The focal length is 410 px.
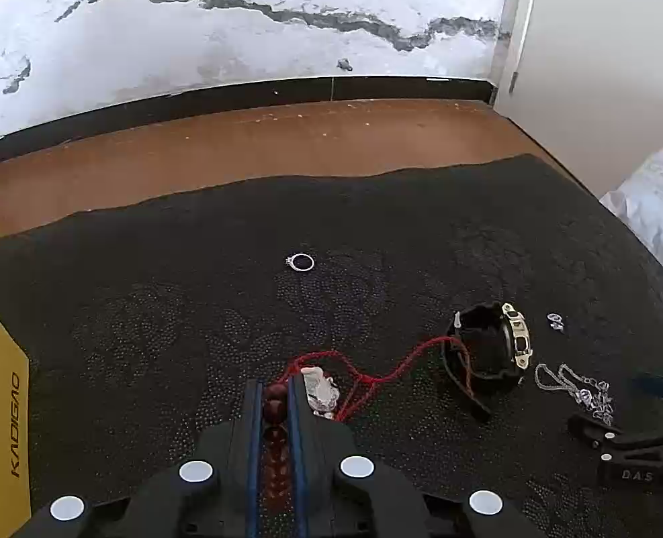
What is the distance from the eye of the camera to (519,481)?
0.229 m

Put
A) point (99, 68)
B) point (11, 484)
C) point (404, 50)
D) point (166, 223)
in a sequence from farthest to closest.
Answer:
point (404, 50), point (99, 68), point (166, 223), point (11, 484)

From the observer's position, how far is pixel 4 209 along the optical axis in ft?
3.268

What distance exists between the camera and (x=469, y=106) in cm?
174.3

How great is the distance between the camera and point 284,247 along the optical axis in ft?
1.148

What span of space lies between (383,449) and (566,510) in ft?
0.478

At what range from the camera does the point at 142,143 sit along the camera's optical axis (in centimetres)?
127.1

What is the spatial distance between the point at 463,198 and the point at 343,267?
18.1 centimetres

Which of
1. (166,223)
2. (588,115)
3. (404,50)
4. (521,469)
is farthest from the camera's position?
(404,50)

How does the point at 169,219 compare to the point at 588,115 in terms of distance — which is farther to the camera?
the point at 588,115

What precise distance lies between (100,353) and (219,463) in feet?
0.762

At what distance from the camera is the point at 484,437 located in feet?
0.820

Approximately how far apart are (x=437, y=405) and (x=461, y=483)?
57mm

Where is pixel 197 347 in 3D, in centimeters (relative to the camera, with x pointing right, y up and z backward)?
(-9.3, -5.5, -27.3)

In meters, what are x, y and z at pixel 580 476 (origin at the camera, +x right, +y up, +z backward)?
(0.188, -0.145, -0.231)

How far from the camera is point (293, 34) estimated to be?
1.332 meters

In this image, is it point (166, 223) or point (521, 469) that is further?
point (166, 223)

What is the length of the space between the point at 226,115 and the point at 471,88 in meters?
1.136

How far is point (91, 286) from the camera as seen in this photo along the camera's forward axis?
0.297 metres

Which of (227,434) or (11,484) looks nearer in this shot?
(227,434)

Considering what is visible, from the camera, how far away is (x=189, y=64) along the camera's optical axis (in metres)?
1.273

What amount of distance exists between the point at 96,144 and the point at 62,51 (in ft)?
1.245

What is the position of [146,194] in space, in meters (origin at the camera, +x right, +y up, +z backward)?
(-0.524, 0.222, -1.085)
